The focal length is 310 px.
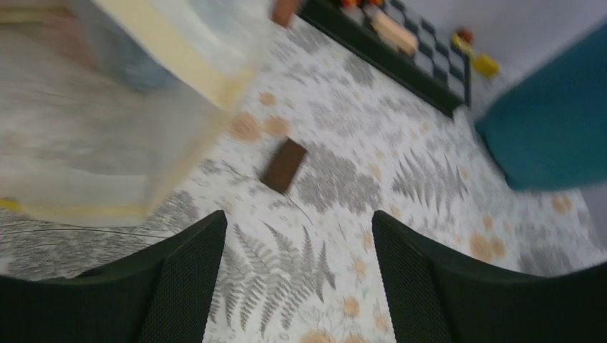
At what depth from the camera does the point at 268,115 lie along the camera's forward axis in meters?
0.36

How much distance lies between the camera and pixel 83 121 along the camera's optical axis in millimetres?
266

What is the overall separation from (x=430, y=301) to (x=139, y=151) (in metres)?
0.27

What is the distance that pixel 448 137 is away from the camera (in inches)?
20.10

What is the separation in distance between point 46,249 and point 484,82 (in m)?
0.76

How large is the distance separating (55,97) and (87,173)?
7.9 centimetres

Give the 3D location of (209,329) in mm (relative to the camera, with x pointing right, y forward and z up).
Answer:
(-77, 247, -125)

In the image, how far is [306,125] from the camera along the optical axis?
380 mm

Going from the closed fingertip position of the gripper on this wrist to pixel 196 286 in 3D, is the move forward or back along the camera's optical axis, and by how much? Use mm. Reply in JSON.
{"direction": "back", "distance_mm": 41}

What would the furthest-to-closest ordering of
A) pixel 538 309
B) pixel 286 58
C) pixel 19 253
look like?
pixel 286 58, pixel 19 253, pixel 538 309

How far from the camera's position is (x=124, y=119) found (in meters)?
0.28

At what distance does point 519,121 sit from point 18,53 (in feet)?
2.04

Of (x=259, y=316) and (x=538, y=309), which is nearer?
(x=538, y=309)

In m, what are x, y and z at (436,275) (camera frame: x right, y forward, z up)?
(0.035, 0.081, -0.027)

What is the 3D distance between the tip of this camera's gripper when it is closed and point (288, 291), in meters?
0.17

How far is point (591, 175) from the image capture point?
1.460 feet

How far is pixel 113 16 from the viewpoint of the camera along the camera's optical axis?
13.1cm

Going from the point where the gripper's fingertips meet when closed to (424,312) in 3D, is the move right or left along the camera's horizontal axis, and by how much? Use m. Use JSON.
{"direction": "right", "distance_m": 0.037}

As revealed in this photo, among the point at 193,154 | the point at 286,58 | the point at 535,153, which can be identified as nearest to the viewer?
the point at 193,154

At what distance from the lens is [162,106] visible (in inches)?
11.94

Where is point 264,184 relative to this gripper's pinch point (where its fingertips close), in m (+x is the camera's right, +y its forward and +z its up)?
(-0.040, 0.172, 0.009)

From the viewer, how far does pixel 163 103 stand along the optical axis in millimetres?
305

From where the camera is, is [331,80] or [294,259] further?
[331,80]

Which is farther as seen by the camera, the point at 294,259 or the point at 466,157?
the point at 466,157

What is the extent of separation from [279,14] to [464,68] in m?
0.35

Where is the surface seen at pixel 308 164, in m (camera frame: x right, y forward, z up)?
(0.004, 0.358, 0.012)

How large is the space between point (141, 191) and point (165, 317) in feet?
0.63
